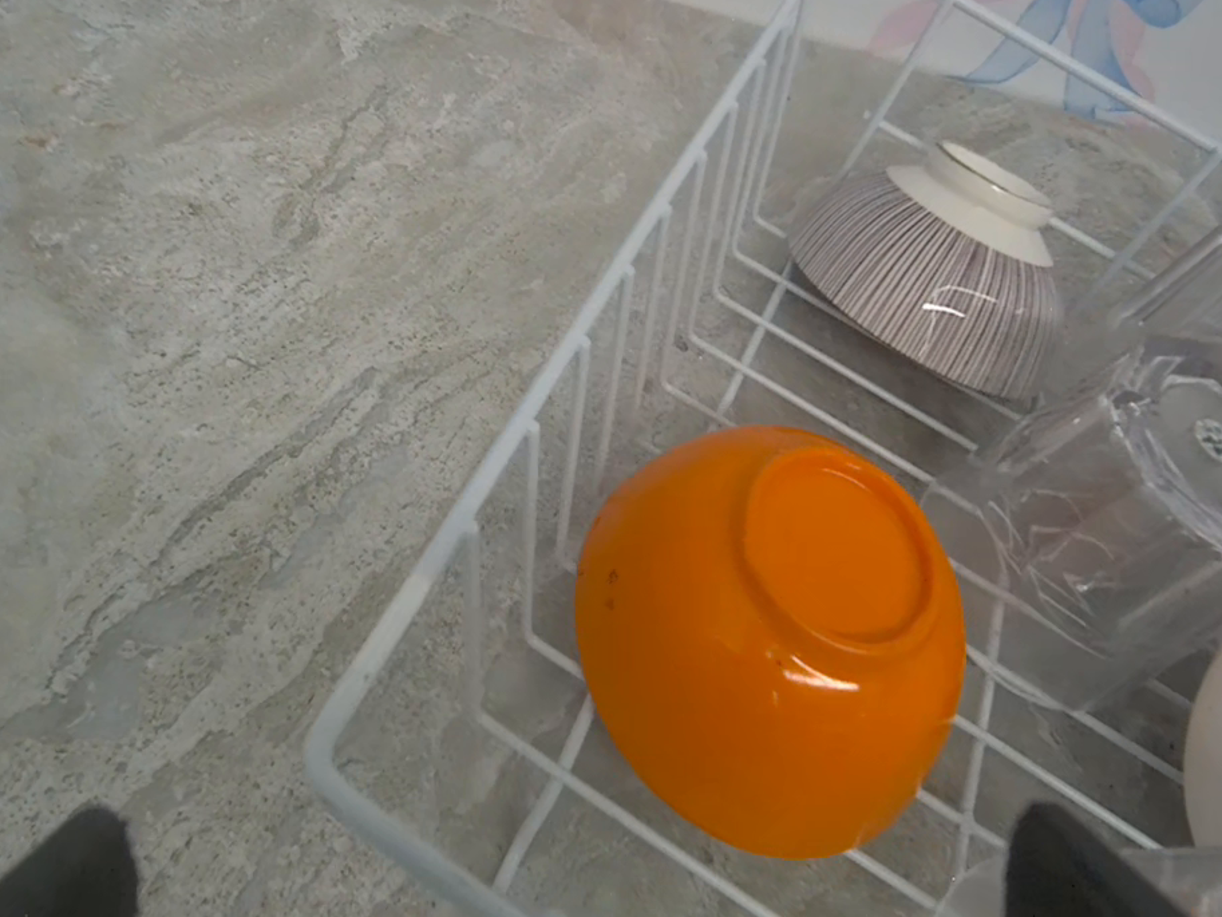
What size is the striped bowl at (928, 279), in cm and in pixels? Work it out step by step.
Actual size ≈ 9.6 cm
Edges: (829, 191), (1061, 322)
Size in pixels = sqrt((1061 - 829)^2 + (322 - 191)^2) = 266 px
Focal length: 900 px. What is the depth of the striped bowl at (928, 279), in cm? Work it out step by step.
Depth = focal length * actual size / size in pixels = 900 * 9.6 / 266 = 32.5 cm
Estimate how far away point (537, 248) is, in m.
0.375
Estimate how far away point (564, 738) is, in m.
0.268
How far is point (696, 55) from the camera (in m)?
0.478
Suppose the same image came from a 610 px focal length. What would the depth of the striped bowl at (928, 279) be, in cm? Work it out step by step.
Depth = focal length * actual size / size in pixels = 610 * 9.6 / 266 = 22.0 cm
